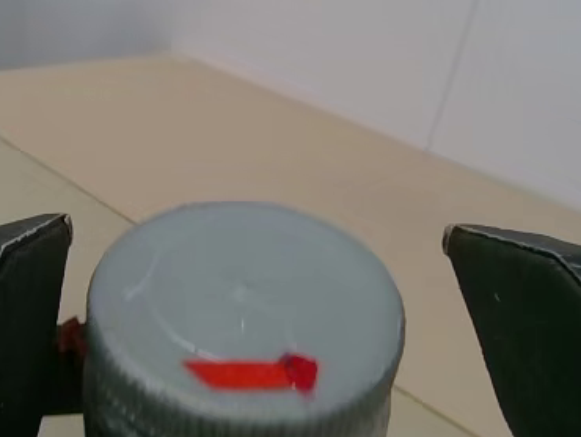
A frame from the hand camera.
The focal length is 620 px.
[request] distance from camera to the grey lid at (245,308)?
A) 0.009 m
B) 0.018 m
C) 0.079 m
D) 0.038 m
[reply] C
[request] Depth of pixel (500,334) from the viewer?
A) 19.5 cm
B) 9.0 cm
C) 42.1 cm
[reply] B
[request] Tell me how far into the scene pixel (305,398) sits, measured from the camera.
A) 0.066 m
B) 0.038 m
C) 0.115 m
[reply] A
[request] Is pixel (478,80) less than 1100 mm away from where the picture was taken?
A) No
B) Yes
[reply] B
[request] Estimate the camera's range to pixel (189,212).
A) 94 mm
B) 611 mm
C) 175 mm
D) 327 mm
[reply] A
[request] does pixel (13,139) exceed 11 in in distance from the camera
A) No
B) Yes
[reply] B
